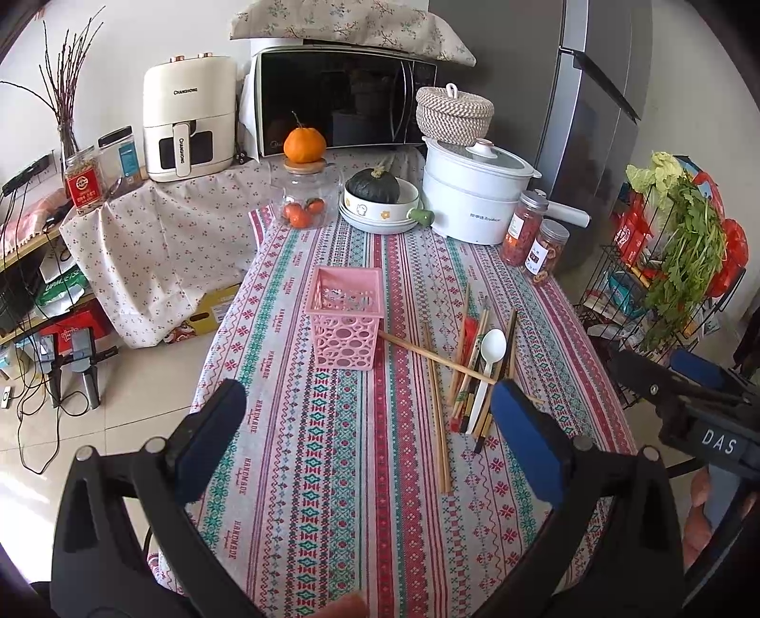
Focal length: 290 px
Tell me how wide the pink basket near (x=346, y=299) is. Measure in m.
Around 0.068 m.
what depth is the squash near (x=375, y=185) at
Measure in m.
Around 0.511 m.
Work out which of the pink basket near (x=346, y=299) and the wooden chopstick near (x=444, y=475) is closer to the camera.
The wooden chopstick.
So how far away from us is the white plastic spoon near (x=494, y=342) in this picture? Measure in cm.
Around 37.0 cm.
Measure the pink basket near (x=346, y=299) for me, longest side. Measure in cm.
Around 11.6 cm.
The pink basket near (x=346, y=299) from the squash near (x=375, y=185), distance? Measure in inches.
Around 10.5 in.
